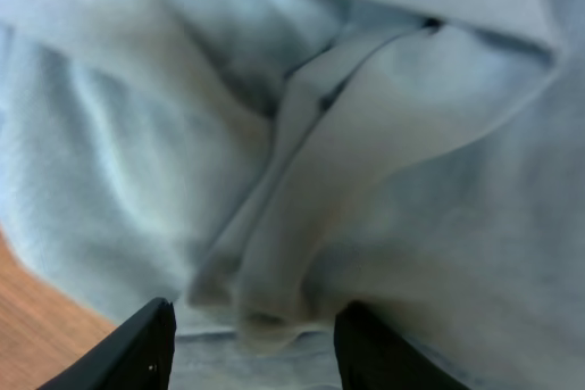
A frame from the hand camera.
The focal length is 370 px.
> How far must you still advance to be level with the cloth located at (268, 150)?
approx. 2 centimeters
> which direction should the robot hand go, and how much, to face the cloth straight on
right 0 centimeters, then up 4 centimeters
